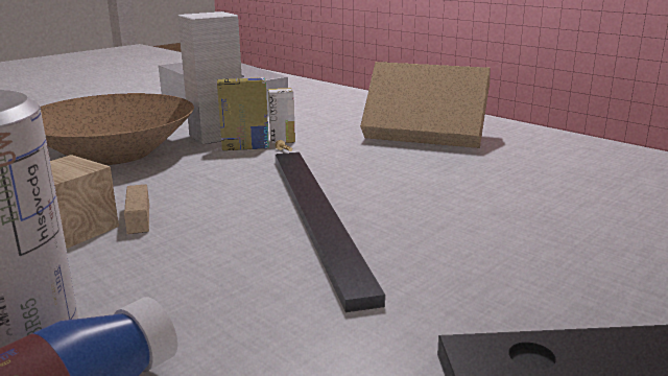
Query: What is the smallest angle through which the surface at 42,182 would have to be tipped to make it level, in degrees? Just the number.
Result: 90
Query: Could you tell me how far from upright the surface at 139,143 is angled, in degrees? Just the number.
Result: 48
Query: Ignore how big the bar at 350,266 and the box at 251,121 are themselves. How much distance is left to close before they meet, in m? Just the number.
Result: 0.040
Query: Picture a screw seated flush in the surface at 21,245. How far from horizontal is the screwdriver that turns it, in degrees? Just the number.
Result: 0
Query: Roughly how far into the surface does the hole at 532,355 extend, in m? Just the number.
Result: 0.004
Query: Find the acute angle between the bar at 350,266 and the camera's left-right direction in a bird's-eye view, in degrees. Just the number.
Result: 76
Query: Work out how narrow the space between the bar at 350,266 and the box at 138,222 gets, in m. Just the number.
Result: 0.104
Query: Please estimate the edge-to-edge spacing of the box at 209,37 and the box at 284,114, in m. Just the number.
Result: 0.027
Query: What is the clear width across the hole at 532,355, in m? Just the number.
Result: 0.020
